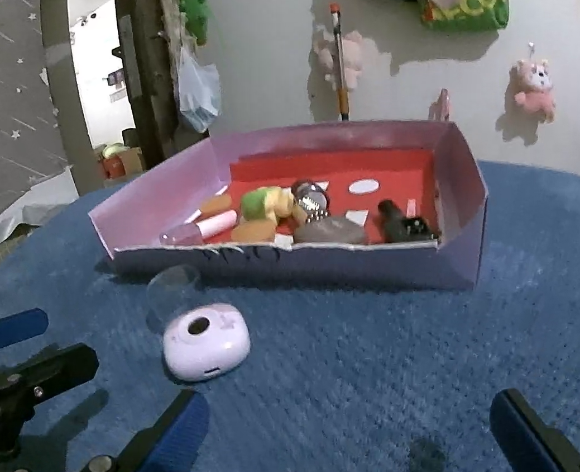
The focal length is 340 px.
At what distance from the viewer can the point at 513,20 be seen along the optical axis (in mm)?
916

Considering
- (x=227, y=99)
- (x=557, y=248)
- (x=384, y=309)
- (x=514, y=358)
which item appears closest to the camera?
(x=514, y=358)

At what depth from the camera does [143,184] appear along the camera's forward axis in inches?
13.55

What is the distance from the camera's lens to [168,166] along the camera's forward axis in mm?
381

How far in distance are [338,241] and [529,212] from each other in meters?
0.203

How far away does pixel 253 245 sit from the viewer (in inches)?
8.54

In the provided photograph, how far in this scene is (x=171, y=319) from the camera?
8.19 inches

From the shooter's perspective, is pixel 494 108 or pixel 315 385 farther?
pixel 494 108

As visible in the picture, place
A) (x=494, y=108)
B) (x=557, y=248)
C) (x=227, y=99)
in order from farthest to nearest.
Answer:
(x=227, y=99), (x=494, y=108), (x=557, y=248)

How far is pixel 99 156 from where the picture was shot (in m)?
4.107

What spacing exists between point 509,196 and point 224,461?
35.6cm

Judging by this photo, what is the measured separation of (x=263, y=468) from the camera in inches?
4.87

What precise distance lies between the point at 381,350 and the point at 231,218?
8.15 inches

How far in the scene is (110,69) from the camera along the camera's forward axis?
3.867 m

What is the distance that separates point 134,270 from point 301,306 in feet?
0.542

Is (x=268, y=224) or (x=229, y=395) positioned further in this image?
(x=268, y=224)

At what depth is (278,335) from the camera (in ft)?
0.648

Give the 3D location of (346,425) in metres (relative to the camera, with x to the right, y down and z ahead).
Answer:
(0.024, 0.085, 0.135)

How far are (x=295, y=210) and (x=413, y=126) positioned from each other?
0.177 metres

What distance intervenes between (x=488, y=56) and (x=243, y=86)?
102.8 cm

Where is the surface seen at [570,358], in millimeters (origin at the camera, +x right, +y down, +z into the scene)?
(150, 61, 130)

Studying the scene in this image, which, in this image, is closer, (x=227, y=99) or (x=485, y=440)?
(x=485, y=440)

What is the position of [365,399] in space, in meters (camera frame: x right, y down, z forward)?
(0.035, 0.077, 0.146)
